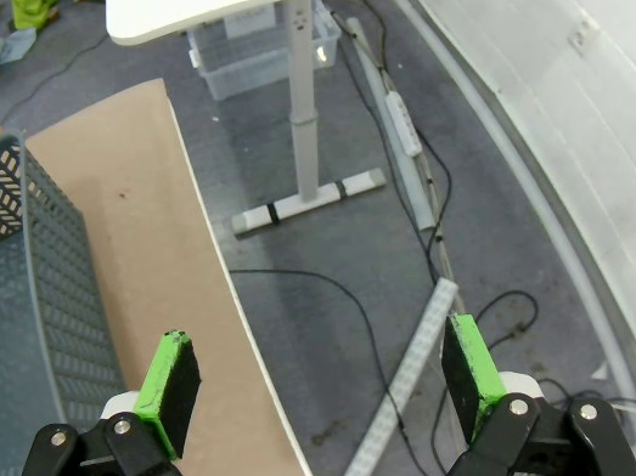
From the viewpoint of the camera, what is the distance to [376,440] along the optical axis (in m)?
1.10

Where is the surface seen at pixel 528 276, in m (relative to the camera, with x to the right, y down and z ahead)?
(0.657, 0.120, 1.279)

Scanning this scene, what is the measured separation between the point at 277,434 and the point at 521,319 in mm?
1110

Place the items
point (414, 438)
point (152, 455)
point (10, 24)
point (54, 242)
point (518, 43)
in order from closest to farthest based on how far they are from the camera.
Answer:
1. point (152, 455)
2. point (54, 242)
3. point (414, 438)
4. point (518, 43)
5. point (10, 24)

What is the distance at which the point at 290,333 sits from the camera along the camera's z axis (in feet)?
4.09

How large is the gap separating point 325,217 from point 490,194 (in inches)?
21.80

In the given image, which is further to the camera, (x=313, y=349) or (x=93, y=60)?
(x=93, y=60)

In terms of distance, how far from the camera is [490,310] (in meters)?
1.24

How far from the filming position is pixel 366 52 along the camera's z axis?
161.3 centimetres

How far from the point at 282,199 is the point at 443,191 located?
0.52m

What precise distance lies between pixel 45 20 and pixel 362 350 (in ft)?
7.02

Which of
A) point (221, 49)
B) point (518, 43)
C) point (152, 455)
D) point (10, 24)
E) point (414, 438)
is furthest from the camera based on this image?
point (10, 24)

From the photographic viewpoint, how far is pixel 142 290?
37.0 centimetres

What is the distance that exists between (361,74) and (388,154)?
0.37 meters

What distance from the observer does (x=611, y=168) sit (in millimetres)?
1027

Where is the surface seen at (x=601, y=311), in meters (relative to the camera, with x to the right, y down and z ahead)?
(0.897, 0.234, 1.193)

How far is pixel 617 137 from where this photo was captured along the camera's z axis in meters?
0.96

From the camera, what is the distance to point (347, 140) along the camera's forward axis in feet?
4.86

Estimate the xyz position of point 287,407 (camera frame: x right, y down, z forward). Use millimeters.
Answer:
(-86, 471, 1171)

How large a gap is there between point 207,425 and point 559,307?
124.0 centimetres

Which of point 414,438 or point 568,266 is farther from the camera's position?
point 568,266

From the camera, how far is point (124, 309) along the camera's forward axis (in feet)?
1.19
